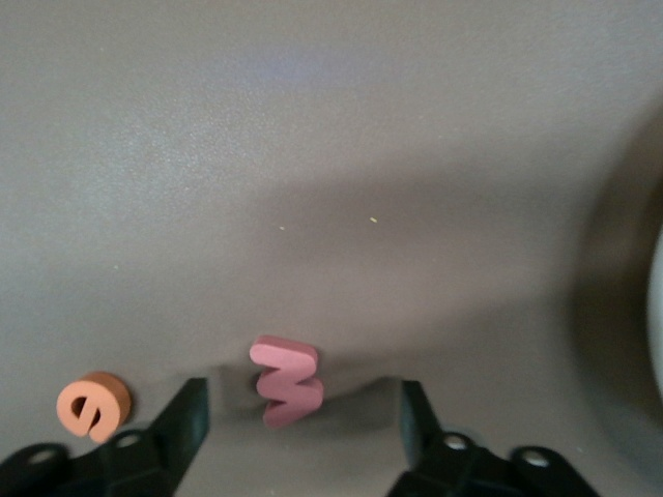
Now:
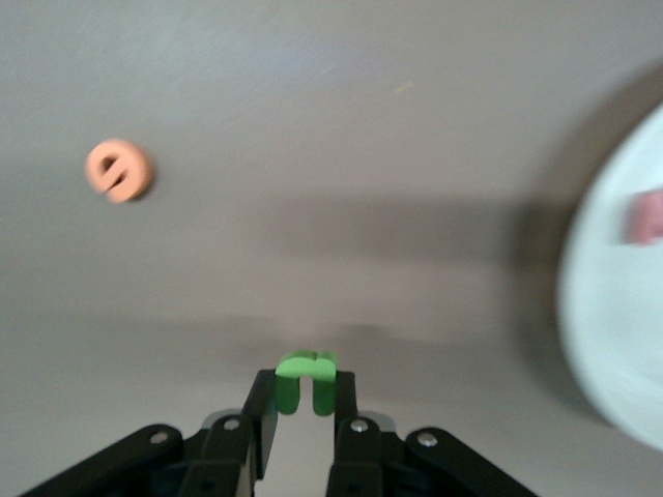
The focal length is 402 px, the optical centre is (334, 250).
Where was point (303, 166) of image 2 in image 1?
[291, 338]
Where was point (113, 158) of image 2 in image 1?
[84, 395]
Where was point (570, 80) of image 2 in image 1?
[569, 144]
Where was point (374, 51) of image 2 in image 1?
[327, 191]
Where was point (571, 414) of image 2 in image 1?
out of view
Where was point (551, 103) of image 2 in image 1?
[556, 176]
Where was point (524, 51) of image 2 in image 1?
[501, 132]
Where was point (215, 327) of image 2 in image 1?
out of view
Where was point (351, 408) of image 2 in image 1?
on the gripper
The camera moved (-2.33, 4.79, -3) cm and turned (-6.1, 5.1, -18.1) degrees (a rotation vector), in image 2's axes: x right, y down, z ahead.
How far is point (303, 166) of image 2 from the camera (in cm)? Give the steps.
Match in image 1: (291, 338)
Lens distortion: small
Without the rotation = (291, 338) rotated by (6.1, -5.1, 18.1) degrees = (237, 273)
Disparity in y = 273 - 166 = 107 px
Pixels from centre = 273 - 250 = 23 px
Depth = (focal length × move down - pixels from centre × move ahead) / disparity = (402 × 4.79 - 23 × (-3)) / 107 = (1925.58 - (-69)) / 107 = 1994.58 / 107 = 18.6 cm
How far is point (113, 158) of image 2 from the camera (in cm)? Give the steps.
Match in image 1: (84, 395)
Lens distortion: small
Without the rotation = (84, 395) rotated by (6.1, -5.1, 18.1) degrees = (10, 264)
Disparity in y = 264 - 158 = 106 px
Pixels from centre = 264 - 250 = 14 px
Depth = (focal length × move down - pixels from centre × move ahead) / disparity = (402 × 4.79 - 14 × (-3)) / 106 = (1925.58 - (-42)) / 106 = 1967.58 / 106 = 18.6 cm
